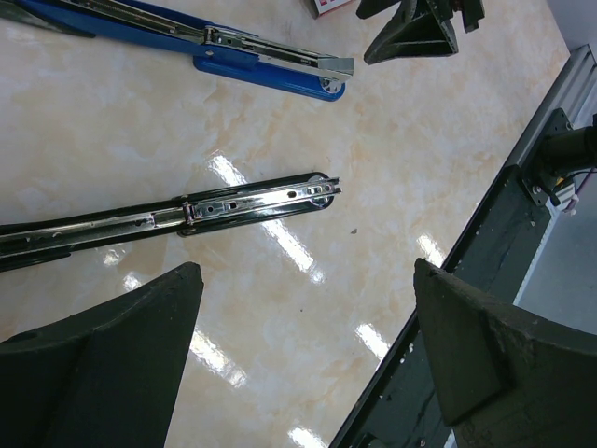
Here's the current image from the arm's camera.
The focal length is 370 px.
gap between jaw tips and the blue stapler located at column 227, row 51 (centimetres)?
22.2 cm
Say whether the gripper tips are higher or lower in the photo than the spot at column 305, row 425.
higher
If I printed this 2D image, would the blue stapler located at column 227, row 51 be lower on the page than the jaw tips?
no
